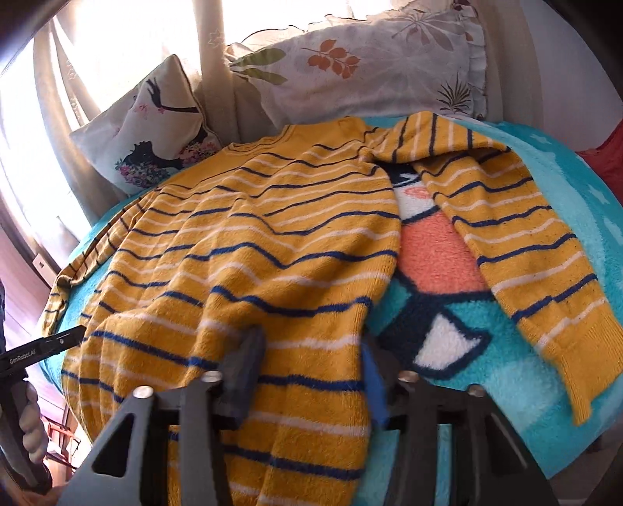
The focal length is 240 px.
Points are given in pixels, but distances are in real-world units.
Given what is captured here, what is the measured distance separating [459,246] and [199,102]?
0.546 metres

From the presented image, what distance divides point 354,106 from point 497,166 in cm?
28.5

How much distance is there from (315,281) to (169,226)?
0.741 ft

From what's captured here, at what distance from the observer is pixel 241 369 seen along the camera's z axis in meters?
0.084

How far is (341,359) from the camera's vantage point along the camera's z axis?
0.106 meters

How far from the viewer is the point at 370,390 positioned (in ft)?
0.268

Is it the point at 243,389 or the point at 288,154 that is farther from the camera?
the point at 288,154

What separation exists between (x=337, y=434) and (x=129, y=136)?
0.579 m

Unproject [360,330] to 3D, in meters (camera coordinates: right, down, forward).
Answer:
(0.026, 0.031, 0.112)

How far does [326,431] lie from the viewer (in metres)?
0.086

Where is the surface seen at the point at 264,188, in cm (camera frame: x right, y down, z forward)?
(-4.8, -8.7, 25.2)

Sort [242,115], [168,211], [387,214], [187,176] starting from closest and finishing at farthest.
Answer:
[387,214] → [168,211] → [187,176] → [242,115]

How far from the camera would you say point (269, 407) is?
10.1 centimetres

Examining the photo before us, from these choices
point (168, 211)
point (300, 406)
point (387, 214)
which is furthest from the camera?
point (168, 211)

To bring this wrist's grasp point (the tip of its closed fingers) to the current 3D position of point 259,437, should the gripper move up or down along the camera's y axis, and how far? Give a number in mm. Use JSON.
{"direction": "down", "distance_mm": 43}

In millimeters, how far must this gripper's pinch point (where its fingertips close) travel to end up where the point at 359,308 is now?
31

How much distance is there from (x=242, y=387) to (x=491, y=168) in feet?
0.906

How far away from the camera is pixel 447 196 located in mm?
175

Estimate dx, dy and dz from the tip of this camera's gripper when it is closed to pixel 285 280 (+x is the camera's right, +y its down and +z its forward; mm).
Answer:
(-14, -29, 6)

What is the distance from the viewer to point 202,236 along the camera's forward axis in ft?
0.718

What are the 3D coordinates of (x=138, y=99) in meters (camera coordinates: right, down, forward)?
(-0.329, -0.327, 0.285)

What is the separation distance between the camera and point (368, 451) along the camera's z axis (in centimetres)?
8.4

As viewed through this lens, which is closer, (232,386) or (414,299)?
(232,386)

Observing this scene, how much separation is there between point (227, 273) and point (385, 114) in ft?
1.342

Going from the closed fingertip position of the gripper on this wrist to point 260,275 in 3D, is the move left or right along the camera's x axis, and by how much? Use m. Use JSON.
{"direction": "left", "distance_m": 0.029}

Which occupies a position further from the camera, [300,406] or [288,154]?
[288,154]

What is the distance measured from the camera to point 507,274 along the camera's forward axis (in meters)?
0.104
